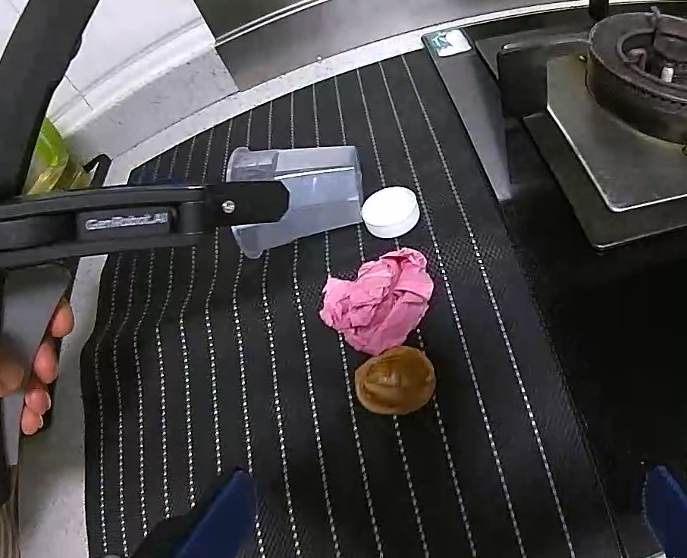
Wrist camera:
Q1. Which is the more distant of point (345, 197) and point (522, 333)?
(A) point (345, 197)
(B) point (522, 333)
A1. A

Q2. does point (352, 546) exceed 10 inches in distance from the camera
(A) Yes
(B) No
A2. B

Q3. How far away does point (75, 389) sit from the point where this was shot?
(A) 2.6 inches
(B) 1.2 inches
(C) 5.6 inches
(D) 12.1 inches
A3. D

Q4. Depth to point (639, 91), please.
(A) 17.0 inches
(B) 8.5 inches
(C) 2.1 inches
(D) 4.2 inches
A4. B

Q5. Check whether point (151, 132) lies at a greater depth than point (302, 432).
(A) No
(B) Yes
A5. B

